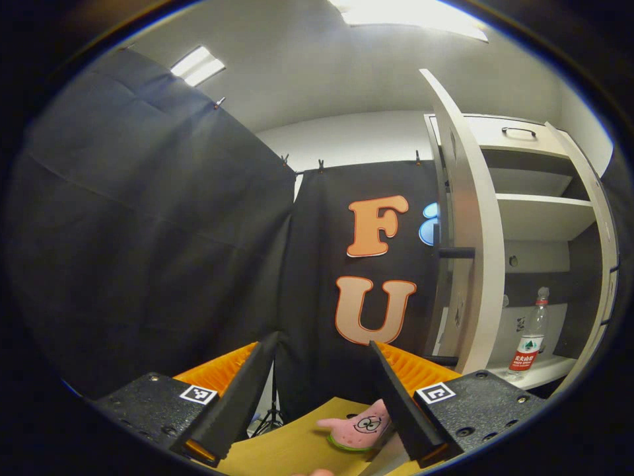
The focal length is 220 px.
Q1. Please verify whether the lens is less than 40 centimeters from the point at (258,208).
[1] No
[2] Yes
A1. [1]

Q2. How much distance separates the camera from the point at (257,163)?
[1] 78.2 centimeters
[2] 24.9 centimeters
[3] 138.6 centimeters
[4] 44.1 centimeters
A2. [1]

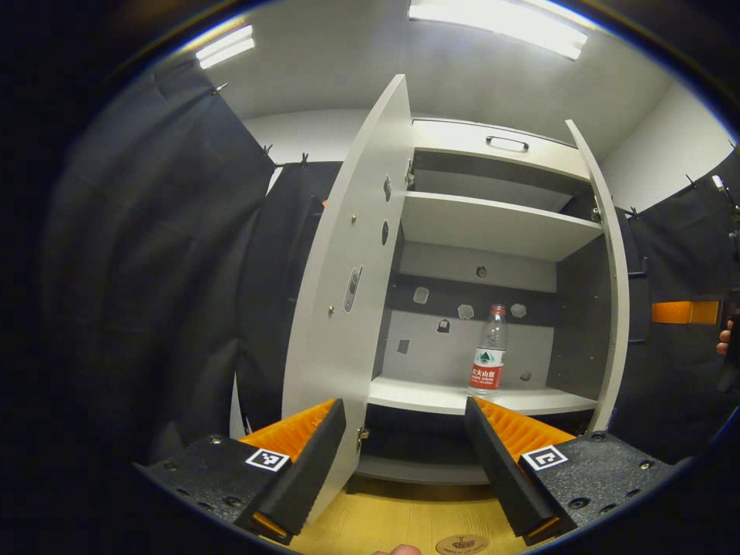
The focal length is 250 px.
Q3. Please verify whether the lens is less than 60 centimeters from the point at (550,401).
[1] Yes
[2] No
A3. [1]

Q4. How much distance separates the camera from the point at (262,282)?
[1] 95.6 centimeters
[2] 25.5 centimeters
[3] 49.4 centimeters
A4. [1]

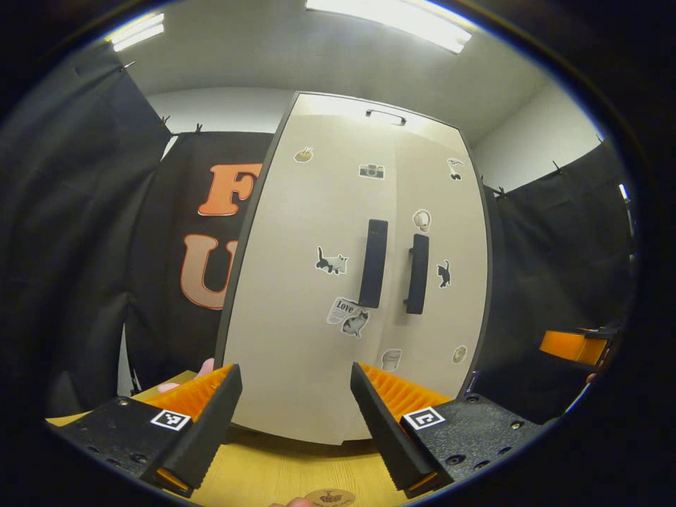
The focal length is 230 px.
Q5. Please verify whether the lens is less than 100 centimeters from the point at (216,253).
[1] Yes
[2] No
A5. [1]

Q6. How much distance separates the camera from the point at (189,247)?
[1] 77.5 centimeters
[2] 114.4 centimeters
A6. [1]

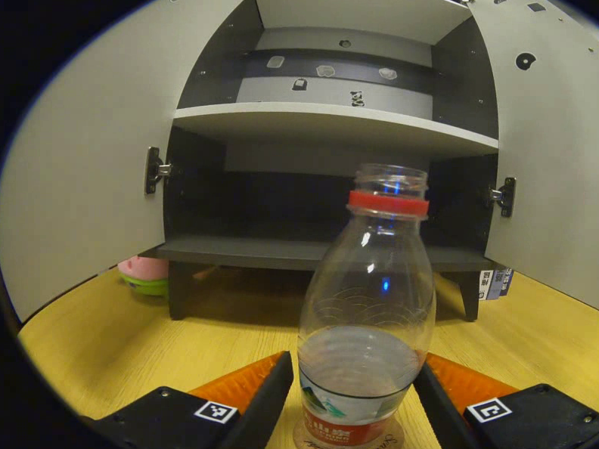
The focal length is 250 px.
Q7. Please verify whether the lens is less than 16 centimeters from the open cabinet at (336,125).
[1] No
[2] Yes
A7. [1]

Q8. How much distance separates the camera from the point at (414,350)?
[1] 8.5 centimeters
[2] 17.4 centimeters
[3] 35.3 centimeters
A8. [1]

